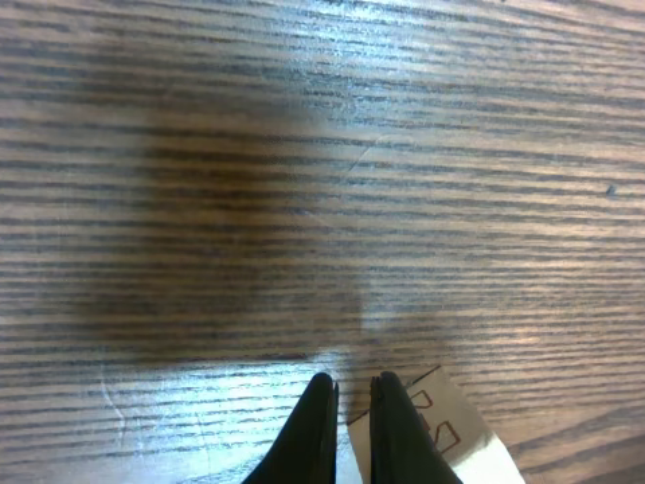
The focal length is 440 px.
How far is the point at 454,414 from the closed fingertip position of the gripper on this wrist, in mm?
26

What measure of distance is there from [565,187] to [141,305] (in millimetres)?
104

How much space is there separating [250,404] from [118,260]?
1.82 inches

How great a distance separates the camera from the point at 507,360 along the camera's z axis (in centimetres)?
11.7

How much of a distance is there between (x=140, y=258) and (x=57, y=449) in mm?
51

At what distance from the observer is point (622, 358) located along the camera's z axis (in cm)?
12.4

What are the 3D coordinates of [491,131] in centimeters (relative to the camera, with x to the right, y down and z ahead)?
(3.9, -2.6, 9.9)

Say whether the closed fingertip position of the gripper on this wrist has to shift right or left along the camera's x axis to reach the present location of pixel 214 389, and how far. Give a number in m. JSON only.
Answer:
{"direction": "left", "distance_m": 0.031}

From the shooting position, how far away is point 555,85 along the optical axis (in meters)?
0.098

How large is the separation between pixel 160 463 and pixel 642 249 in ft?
0.455

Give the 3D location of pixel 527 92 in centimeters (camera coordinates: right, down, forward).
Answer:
(4.7, -3.5, 9.8)

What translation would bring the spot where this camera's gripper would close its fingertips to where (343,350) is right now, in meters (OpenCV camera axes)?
(0.000, -0.007, 0.013)

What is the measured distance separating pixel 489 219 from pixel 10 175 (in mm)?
103

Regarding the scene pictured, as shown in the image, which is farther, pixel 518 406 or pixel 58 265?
pixel 518 406

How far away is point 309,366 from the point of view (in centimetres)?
10.8

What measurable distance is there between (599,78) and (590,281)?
5.3 centimetres

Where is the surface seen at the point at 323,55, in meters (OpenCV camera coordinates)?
(0.000, -0.038, 0.089)

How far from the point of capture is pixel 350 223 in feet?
0.328

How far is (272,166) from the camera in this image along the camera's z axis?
9.4 centimetres

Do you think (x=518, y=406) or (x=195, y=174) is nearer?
(x=195, y=174)

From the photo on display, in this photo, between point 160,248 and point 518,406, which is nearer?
point 160,248

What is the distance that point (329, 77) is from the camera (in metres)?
0.091

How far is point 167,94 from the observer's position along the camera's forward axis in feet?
0.287

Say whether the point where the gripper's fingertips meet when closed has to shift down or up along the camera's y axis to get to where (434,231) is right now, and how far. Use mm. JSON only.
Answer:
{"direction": "up", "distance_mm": 36}

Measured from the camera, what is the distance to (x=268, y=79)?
0.089 metres
